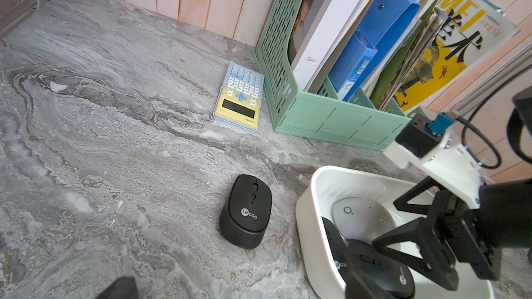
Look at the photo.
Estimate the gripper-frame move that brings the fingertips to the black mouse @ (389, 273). The hand-frame displacement from the fingertips to the black mouse @ (389, 273) is 181 millimetres right, 154 millimetres down and 119 millimetres forward.
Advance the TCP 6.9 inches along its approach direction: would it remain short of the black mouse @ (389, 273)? no
